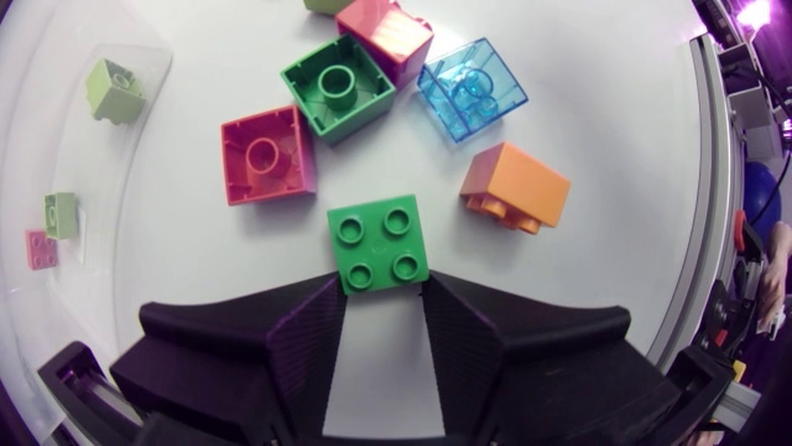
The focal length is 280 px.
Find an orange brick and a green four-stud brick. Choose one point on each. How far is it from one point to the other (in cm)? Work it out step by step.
Orange brick: pixel (517, 187), depth ≈ 8.7 cm
Green four-stud brick: pixel (376, 243), depth ≈ 9.8 cm
Gap in the image plane ≈ 5.1 cm
Depth gap = 9.8 − 8.7 = 1.1 cm
Straight-line distance = √(gap in the image plane² + depth gap²) = √(5.1² + 1.1²) = 5.2 cm
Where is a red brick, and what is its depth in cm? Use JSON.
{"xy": [386, 35], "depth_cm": 8.6}
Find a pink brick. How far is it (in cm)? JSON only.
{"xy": [264, 154], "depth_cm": 9.9}
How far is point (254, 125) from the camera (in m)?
0.095
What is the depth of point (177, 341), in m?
0.036
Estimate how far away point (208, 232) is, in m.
0.113
